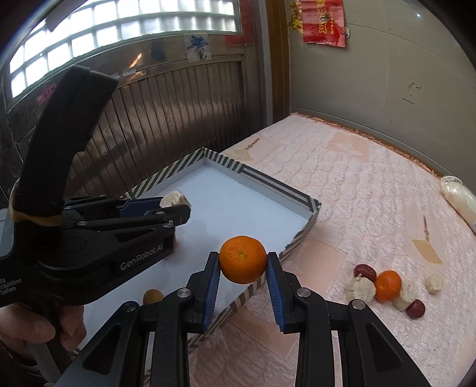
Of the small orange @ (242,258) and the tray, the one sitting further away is the tray.
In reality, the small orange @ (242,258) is 30 mm wide.
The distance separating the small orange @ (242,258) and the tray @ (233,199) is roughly 158 mm.
